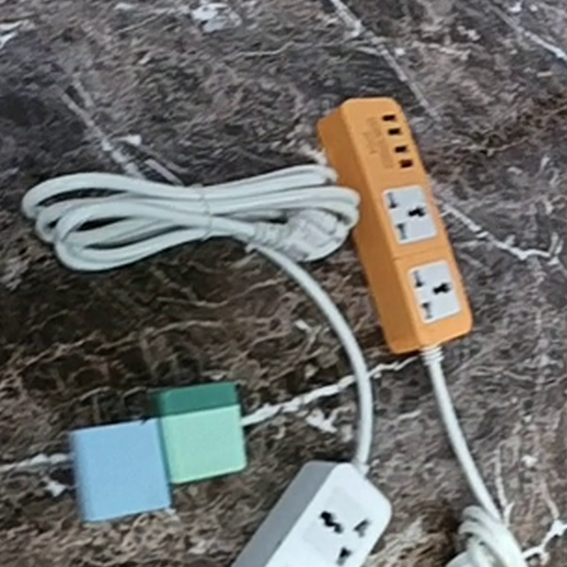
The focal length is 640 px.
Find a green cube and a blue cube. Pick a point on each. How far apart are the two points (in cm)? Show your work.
Green cube: at (201, 415), depth ~ 30.3 cm
Blue cube: at (118, 460), depth ~ 28.4 cm
Gap in the image plane ~ 4.2 cm
Depth gap = 30.3 - 28.4 = 1.9 cm
Distance = sqrt(gap in the image plane**2 + depth gap**2) = sqrt(4.2**2 + 1.9**2) = 4.6 cm
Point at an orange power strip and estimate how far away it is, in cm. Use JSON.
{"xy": [404, 246], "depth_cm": 36.3}
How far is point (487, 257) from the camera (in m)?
0.44
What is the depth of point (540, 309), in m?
0.46
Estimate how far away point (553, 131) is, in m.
0.51
